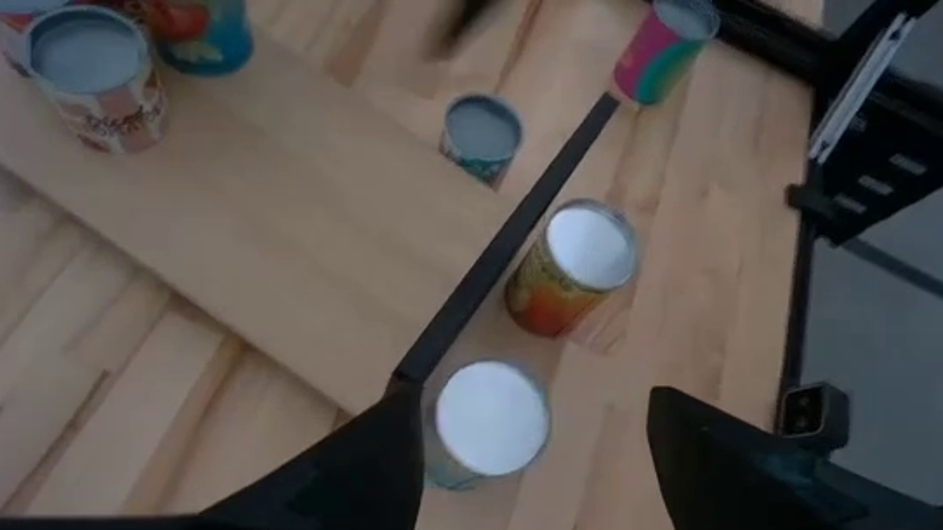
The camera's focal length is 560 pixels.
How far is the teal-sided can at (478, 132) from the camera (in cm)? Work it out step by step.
Actual size ≈ 6.2 cm
Endpoints: (444, 114), (514, 152)
Apparent size = √((514 - 444)² + (152 - 114)²) = 80 px
Distance = focal length × actual size / apparent size = 560 × 6.2 / 80 = 43.4 cm
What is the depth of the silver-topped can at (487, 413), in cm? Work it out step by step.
Actual size ≈ 6.5 cm
Endpoints: (487, 360), (487, 477)
Apparent size = 477 - 360 = 117 px
Distance = focal length × actual size / apparent size = 560 × 6.5 / 117 = 31.1 cm
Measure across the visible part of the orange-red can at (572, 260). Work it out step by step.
Actual size ≈ 11.2 cm
Endpoints: (508, 312), (624, 220)
Apparent size = √((624 - 508)² + (312 - 220)²) = 148 px
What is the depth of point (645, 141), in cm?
56.0
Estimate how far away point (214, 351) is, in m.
0.378
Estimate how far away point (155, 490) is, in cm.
34.0
